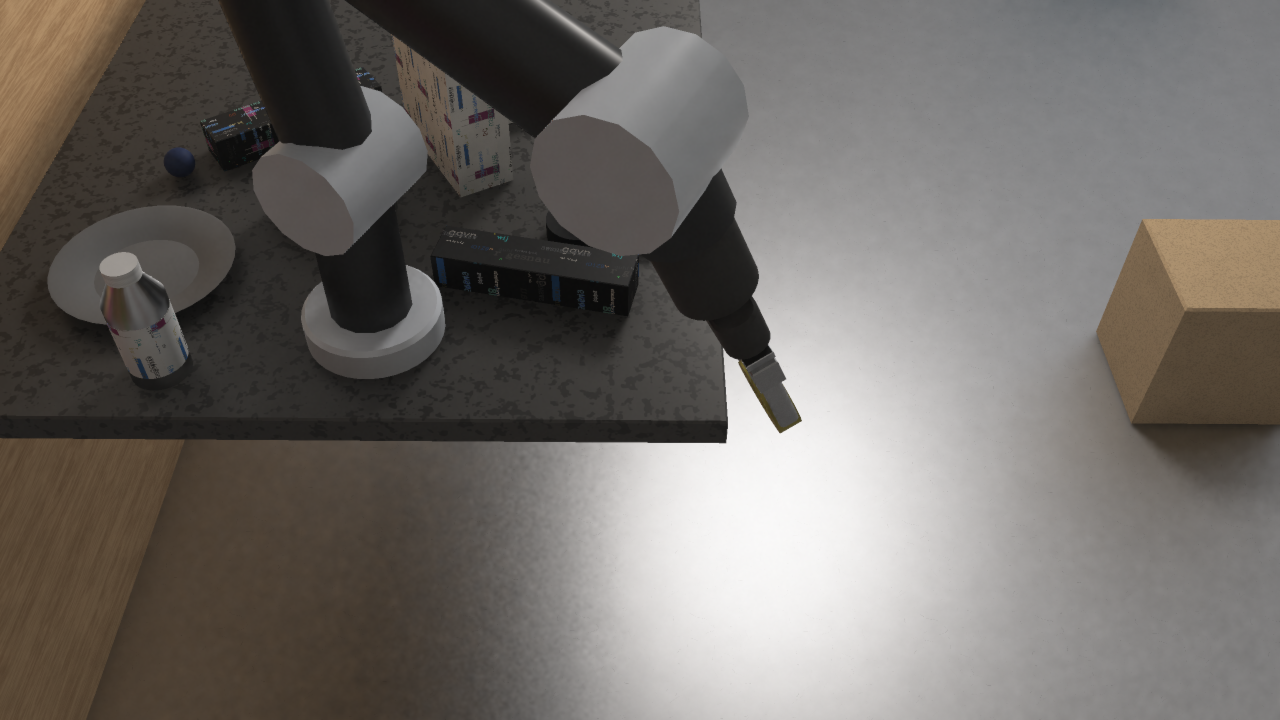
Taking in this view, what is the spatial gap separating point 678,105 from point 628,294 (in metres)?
0.426

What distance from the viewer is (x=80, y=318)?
3.481ft

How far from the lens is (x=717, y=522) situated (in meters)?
1.864

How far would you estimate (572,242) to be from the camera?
1.144m

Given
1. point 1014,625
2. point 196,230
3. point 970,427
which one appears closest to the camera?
point 196,230

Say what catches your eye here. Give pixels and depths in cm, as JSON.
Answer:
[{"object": "ball", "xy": [179, 162], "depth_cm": 121.3}, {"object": "box", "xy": [535, 270], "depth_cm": 108.0}]

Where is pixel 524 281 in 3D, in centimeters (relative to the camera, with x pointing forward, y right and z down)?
(109.0, -10.8, -7.3)

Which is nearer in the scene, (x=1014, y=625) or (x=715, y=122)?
(x=715, y=122)

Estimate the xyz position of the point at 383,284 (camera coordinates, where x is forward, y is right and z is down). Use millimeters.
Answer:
(995, -219, -64)

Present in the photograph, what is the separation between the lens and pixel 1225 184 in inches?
97.92

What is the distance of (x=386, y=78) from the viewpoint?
53.90 inches

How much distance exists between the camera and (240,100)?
1335 mm

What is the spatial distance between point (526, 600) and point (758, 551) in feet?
1.210

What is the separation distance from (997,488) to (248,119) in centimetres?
129.8

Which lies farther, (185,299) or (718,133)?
(185,299)

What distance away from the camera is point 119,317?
0.962m

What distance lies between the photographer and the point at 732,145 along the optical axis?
71.5 cm

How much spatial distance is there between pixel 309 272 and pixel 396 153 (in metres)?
0.254
